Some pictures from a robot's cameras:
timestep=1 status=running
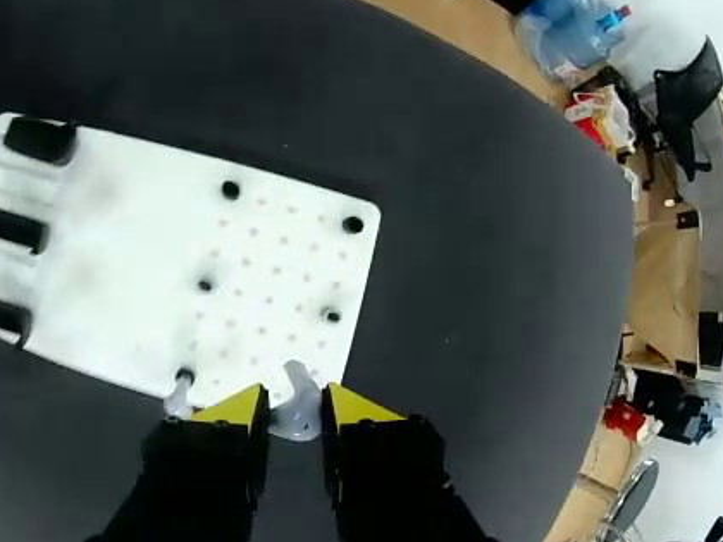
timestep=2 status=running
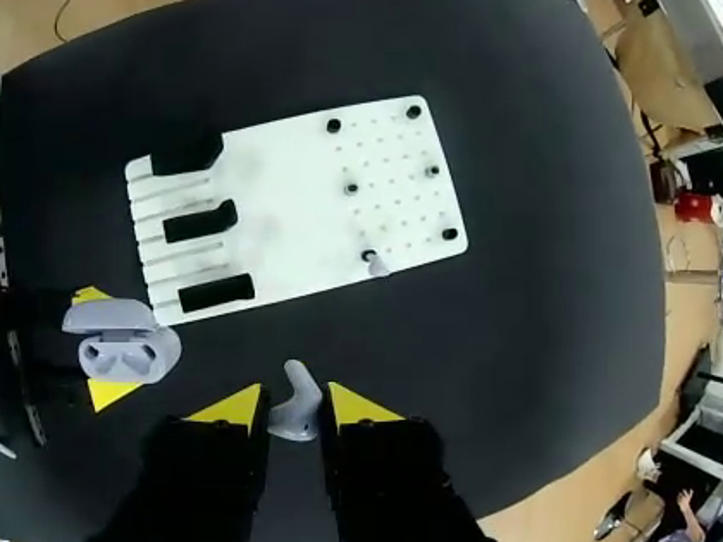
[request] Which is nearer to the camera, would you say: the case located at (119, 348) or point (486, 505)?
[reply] the case located at (119, 348)
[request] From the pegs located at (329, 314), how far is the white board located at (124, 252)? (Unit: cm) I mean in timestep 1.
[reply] about 13.4cm
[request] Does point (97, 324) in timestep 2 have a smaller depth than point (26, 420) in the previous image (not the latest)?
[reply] yes
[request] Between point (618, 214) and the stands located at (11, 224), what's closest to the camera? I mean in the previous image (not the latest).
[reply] the stands located at (11, 224)
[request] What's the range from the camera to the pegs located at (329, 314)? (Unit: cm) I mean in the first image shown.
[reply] about 22.6cm
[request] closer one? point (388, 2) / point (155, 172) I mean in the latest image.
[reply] point (155, 172)
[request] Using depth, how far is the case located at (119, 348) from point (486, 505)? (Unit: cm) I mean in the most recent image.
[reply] about 43.5cm
